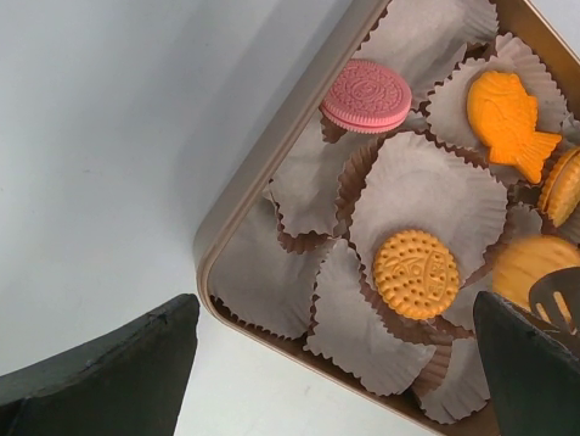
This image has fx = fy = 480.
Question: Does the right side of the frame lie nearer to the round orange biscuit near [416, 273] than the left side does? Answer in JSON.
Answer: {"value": "yes"}

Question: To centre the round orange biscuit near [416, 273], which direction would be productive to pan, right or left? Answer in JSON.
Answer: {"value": "right"}

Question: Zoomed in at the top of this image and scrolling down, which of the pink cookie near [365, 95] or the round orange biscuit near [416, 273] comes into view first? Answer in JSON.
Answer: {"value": "the pink cookie"}

